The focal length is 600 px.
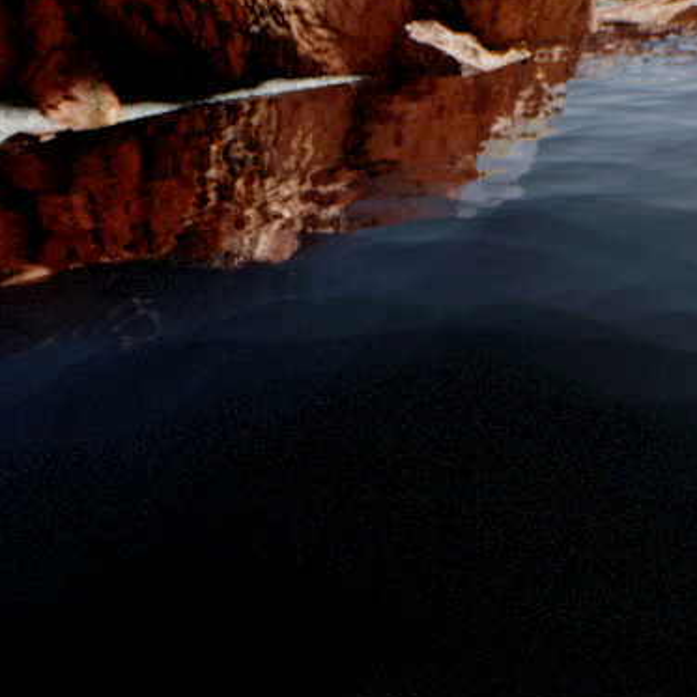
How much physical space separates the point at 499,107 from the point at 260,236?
1919 cm

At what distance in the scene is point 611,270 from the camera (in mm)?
15149

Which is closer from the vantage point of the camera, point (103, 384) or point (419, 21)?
point (103, 384)

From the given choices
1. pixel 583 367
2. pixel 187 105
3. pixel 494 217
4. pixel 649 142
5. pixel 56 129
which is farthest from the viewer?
pixel 187 105

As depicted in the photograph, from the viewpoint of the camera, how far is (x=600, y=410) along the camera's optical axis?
10.3 metres

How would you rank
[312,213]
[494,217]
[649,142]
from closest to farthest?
1. [494,217]
2. [312,213]
3. [649,142]

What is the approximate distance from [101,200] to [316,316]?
1286 centimetres

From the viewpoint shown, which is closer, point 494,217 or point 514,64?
point 494,217

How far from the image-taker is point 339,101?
36215 mm

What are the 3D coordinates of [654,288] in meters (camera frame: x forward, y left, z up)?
(14.13, -7.15, 1.32)

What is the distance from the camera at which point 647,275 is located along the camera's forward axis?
48.4 feet

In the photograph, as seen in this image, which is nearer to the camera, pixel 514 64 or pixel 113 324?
pixel 113 324

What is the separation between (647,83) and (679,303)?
27270 millimetres

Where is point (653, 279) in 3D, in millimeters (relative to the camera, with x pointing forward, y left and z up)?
(14557, -7303, 1574)

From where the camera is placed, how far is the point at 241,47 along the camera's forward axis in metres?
39.8

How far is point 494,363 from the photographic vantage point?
1183 cm

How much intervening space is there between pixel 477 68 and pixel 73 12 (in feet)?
80.4

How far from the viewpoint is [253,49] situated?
132 ft

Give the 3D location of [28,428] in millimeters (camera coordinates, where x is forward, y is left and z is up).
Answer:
(10909, 5839, -1519)

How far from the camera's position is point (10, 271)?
1743 cm

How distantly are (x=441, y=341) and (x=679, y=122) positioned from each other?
844 inches

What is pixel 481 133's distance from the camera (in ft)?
90.9

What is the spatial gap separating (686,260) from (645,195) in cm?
507
